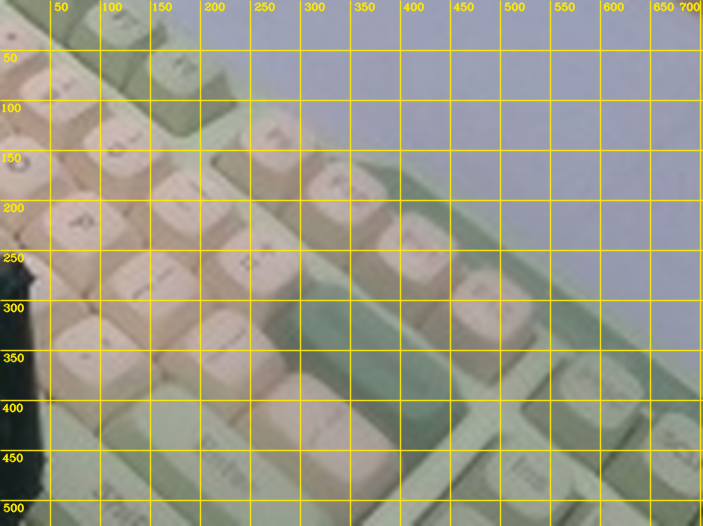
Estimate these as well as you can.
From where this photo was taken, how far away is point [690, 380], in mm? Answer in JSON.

{"result_mm": 228}

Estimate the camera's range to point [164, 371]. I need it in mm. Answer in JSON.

{"result_mm": 193}

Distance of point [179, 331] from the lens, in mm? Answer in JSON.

{"result_mm": 196}

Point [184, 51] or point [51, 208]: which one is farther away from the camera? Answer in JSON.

{"result": "point [184, 51]"}

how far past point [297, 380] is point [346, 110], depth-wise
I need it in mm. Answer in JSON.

{"result_mm": 119}

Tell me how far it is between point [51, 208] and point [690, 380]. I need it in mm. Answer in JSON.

{"result_mm": 136}

